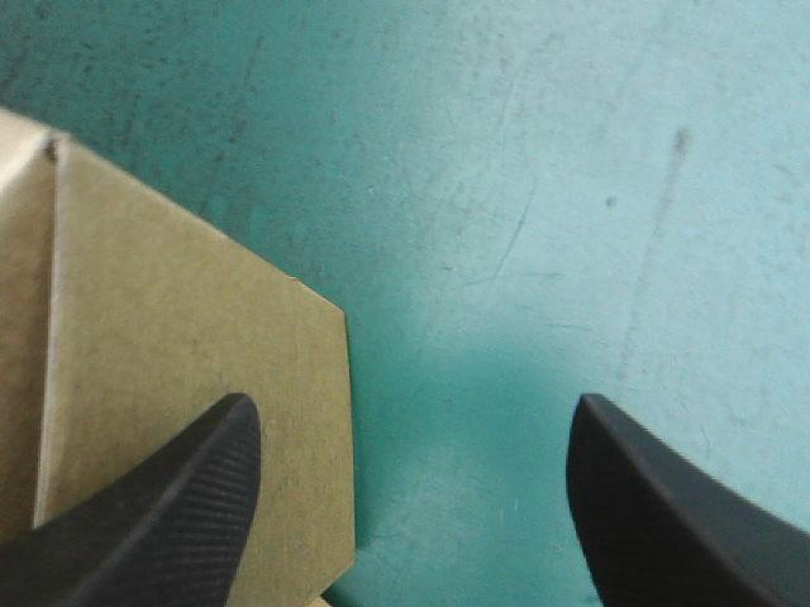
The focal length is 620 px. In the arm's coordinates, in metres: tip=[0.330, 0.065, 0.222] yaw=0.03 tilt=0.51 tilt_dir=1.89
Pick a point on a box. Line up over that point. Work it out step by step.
Box: at (96, 323)
Spot straight below the gripper: (459, 393)
Gap right in the picture ~ -0.049 m
Gap up in the picture ~ 0.020 m
Picture right, in the arm's axes = (cos(yaw), sin(yaw)) = (cos(0.03), sin(0.03)) = (1.000, 0.030)
Picture up, in the arm's axes = (-sin(yaw), cos(yaw)) = (-0.030, 1.000)
Move = gap right * picture right + gap up * picture up = -0.049 * (1.000, 0.030) + 0.020 * (-0.030, 1.000) = (-0.050, 0.019) m
Target = tip + move = (0.330, 0.065) + (-0.050, 0.019) = (0.280, 0.084) m
Distance to move = sqrt((-0.050)**2 + 0.019**2) = 0.053 m
Lined up to begin with (within 0.02 m)? 0.053 >= 0.02, so no
